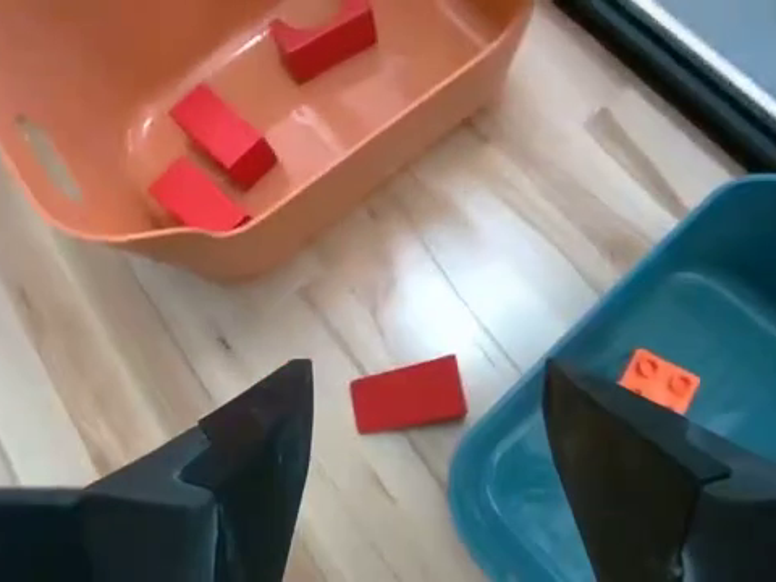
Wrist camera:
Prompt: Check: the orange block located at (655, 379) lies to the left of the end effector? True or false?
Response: false

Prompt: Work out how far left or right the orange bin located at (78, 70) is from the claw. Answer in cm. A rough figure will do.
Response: left 19 cm

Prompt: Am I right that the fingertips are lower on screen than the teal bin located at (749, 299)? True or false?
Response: true

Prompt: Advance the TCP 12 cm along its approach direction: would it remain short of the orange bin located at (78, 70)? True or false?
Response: true

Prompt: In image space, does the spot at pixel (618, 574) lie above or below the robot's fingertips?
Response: below

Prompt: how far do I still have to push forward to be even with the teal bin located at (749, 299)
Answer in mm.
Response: 157 mm

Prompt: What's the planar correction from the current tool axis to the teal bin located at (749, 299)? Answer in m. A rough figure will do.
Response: right 0.19 m / down 0.04 m

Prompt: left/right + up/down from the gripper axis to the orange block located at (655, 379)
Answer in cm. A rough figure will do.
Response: right 12 cm / down 7 cm

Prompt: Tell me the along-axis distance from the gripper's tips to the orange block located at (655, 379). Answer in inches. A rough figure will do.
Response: 5 in

